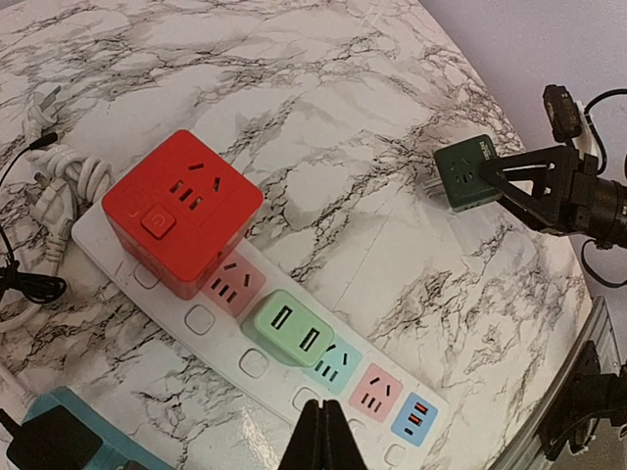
[INFO] lens-to-pixel (177,90) distance: 10.0 inches
[INFO] point-to-point distance pixel (475,271)–pixel (251,78): 11.8 inches
[INFO] pixel (470,276) to pixel (409,112) dist: 7.8 inches
[INFO] depth reading for pixel (470,276): 12.5 inches
[INFO] pixel (65,112) depth estimate: 8.2 inches
